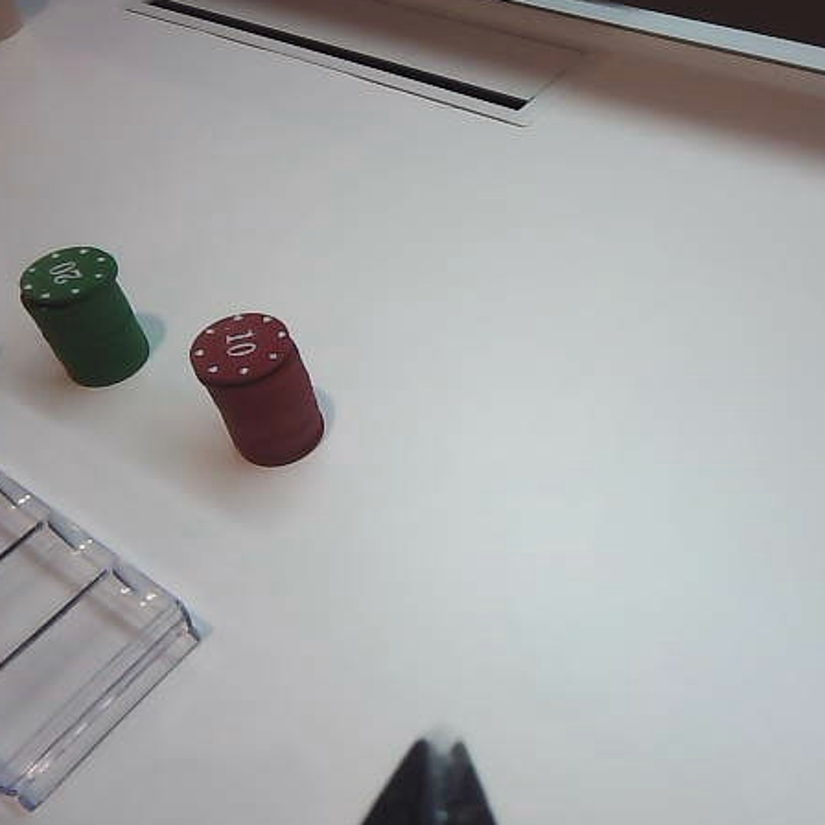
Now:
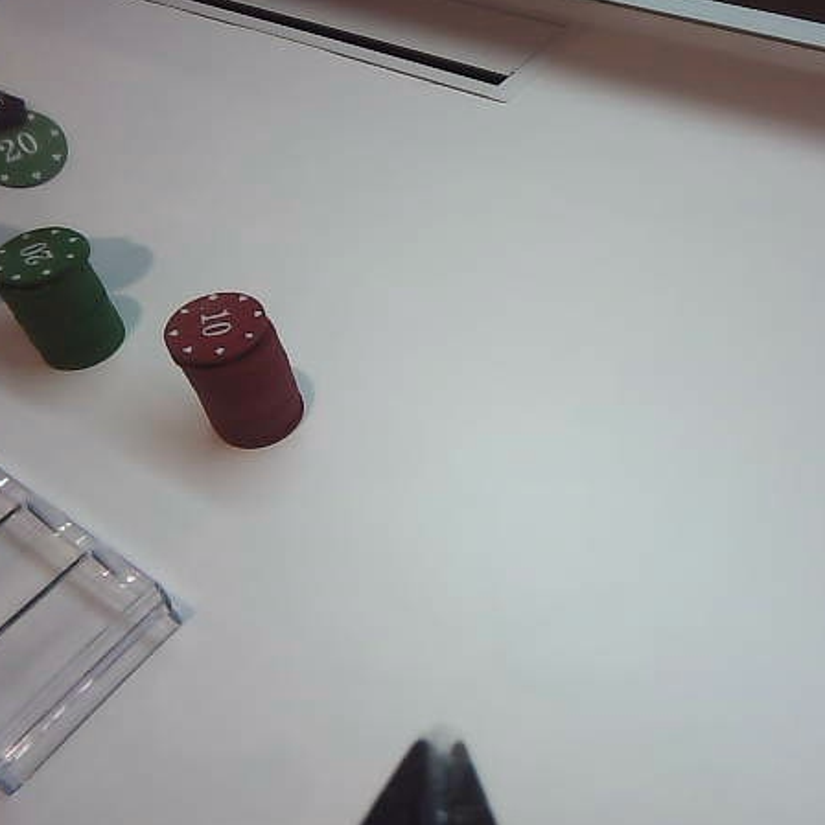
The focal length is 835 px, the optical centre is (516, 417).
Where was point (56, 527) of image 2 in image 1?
[76, 545]
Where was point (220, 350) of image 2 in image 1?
[244, 370]
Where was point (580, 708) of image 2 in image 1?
[599, 733]
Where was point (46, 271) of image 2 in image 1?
[75, 290]
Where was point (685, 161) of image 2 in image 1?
[705, 186]
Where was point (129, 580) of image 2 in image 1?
[149, 598]
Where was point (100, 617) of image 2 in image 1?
[120, 634]
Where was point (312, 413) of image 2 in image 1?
[332, 431]
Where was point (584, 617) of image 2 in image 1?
[603, 642]
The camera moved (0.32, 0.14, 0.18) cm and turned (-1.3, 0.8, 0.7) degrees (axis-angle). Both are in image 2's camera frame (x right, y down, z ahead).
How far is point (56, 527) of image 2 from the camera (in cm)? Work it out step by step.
Match in image 1: (76, 545)
Lens distortion: small
With the camera's turn undone = (76, 545) rotated by (1.3, -0.8, -0.7) degrees = (64, 532)
Disparity in x = 64 − 56 = 8 px, too small to triangulate
Depth ≈ 33.5 cm
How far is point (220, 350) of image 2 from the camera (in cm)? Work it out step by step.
Match in image 1: (244, 370)
Lens distortion: small
With the camera's turn undone = (244, 370) rotated by (1.3, -0.8, -0.7) degrees = (230, 354)
Disparity in x = 230 − 220 = 10 px
Pixels from centre = 230 − 516 = -286 px
Depth = (focal length × move right − pixels from centre × move ahead) / disparity = (835 × 0.32 − (-286) × 0.18) / 10 = (267.2 − (-51.48)) / 10 = 318.68 / 10 = 31.9 cm
